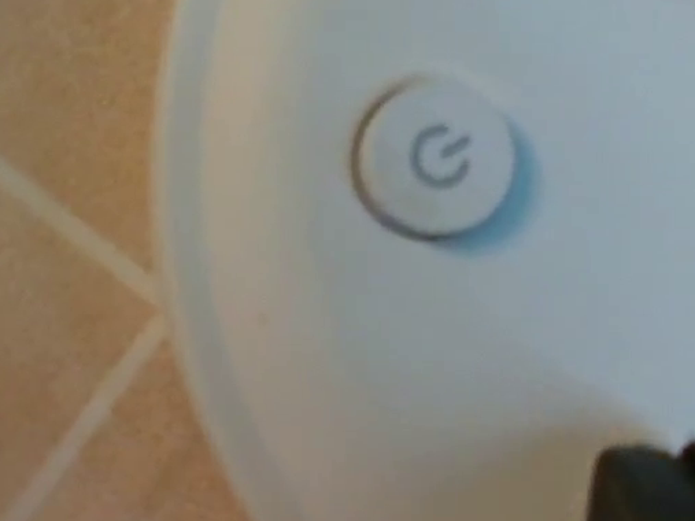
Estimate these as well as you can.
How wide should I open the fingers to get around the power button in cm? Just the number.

1.5

